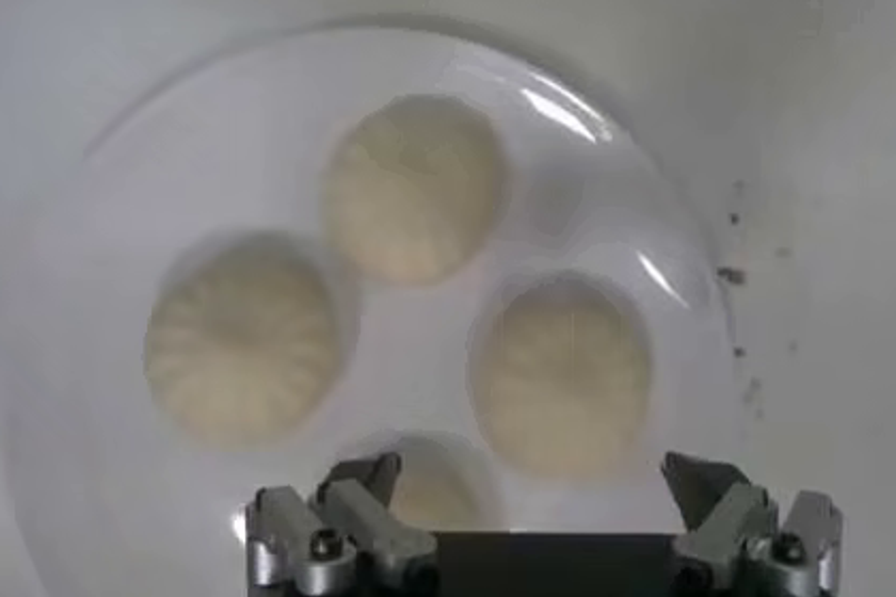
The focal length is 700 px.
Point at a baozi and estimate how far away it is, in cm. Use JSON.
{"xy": [414, 160], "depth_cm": 31.1}
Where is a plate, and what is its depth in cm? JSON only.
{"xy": [88, 465], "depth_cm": 28.8}
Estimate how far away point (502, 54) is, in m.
0.30
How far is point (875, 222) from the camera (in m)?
0.35
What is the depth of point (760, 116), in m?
0.35
